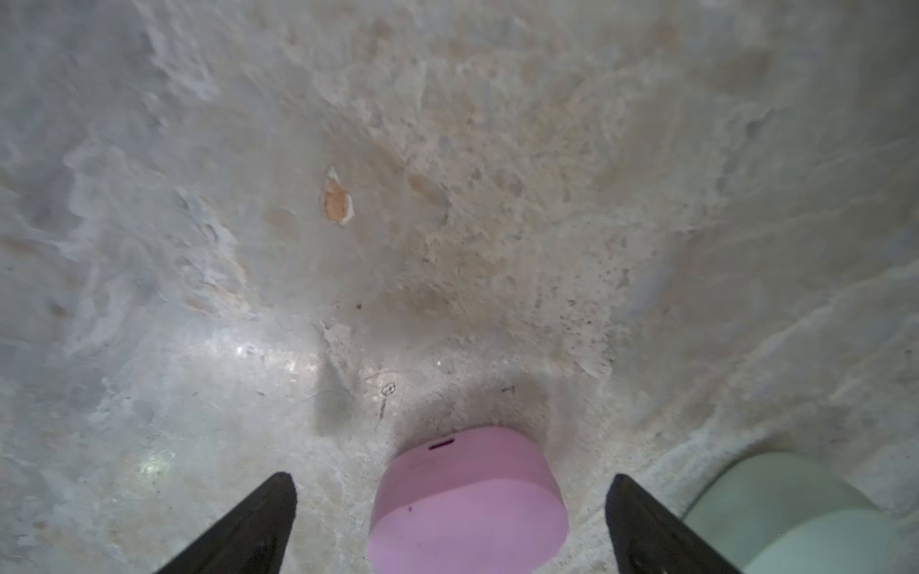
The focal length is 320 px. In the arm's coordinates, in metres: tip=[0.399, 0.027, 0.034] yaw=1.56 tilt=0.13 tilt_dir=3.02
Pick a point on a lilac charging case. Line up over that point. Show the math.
Lilac charging case: pixel (467, 501)
Going straight down, the gripper lands at: (438, 494)
Offset right in the picture ≈ 0.008 m
Offset up in the picture ≈ 0.003 m
Picture right, in the arm's axes = (cos(yaw), sin(yaw)) = (cos(1.56), sin(1.56)) = (0.011, 1.000)
Picture up, in the arm's axes = (-sin(yaw), cos(yaw)) = (-1.000, 0.011)
Move = offset right · picture right + offset up · picture up = 0.008 · (0.011, 1.000) + 0.003 · (-1.000, 0.011) = (-0.003, 0.008) m
Target = tip + move = (0.399, 0.027) + (-0.003, 0.008) = (0.396, 0.035) m
Length of the move = √((-0.003)² + 0.008²) = 0.009 m
Lined up before the move (within 0.02 m)? 0.009 < 0.02, so yes
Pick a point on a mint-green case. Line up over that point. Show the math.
Mint-green case: pixel (796, 512)
Going straight down, the gripper lands at: (438, 494)
Offset right in the picture ≈ 0.106 m
Offset up in the picture ≈ -0.005 m
Picture right, in the arm's axes = (cos(yaw), sin(yaw)) = (cos(1.56), sin(1.56)) = (0.011, 1.000)
Picture up, in the arm's axes = (-sin(yaw), cos(yaw)) = (-1.000, 0.011)
Move = offset right · picture right + offset up · picture up = 0.106 · (0.011, 1.000) + (-0.005) · (-1.000, 0.011) = (0.006, 0.106) m
Target = tip + move = (0.399, 0.027) + (0.006, 0.106) = (0.405, 0.133) m
Length of the move = √(0.006² + 0.106²) = 0.106 m
Lined up before the move (within 0.02 m)? 0.106 ≥ 0.02, so no
